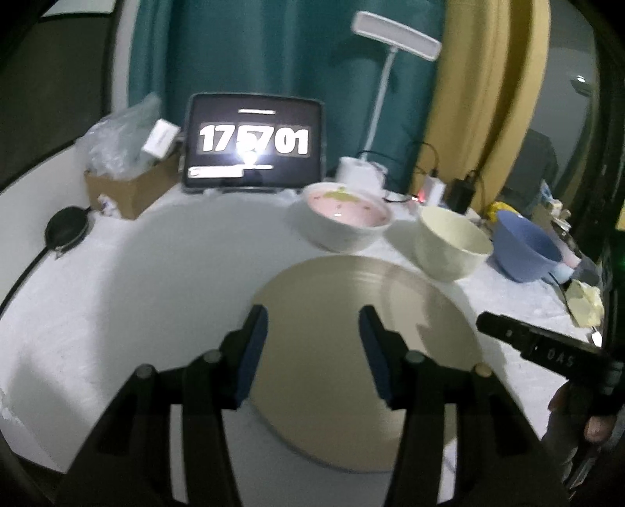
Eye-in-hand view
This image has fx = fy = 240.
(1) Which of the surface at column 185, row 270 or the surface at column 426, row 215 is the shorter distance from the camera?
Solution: surface at column 185, row 270
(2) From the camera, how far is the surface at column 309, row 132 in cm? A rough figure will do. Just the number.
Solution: 39
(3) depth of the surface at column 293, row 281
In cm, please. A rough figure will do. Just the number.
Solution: 21
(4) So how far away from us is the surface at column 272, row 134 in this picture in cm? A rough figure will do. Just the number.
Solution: 37
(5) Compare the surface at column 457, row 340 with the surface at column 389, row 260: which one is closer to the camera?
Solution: surface at column 457, row 340
